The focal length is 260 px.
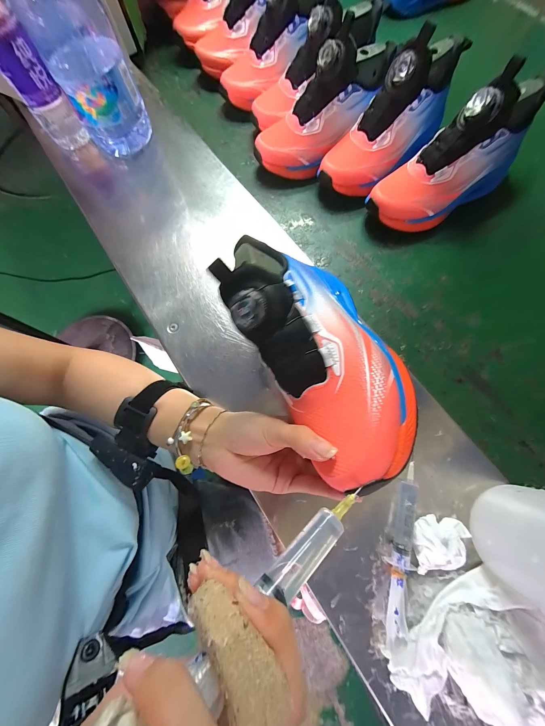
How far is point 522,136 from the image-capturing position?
13.75 inches

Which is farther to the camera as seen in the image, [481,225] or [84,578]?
[481,225]

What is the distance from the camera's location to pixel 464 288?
14.43 inches

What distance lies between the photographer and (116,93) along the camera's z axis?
14.31 inches

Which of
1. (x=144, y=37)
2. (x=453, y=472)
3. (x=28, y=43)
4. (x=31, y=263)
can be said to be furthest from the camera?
(x=31, y=263)

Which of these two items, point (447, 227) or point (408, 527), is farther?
point (447, 227)

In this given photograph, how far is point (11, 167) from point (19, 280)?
0.770 meters

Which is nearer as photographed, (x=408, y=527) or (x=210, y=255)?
(x=408, y=527)

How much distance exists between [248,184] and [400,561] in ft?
1.853

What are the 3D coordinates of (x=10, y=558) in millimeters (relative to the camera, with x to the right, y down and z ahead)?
(-153, 114, 149)

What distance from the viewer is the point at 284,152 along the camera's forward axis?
1.373 feet

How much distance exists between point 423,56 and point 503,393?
0.454 metres

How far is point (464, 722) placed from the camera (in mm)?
225

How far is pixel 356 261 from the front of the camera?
0.394 m

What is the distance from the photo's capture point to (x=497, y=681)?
0.199 metres

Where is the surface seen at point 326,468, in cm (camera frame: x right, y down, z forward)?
(3.8, 7.4, 17.9)

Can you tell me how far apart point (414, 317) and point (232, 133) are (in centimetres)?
48.4

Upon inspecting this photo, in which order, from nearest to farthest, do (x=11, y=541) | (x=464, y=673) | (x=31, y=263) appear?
(x=11, y=541) < (x=464, y=673) < (x=31, y=263)

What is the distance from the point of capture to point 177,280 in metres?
0.366

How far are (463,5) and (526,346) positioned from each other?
0.754m

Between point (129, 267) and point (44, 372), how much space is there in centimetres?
20.0

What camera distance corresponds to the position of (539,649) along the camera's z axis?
0.706 ft

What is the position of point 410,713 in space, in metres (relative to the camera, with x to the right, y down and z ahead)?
(0.124, 0.314, 0.229)
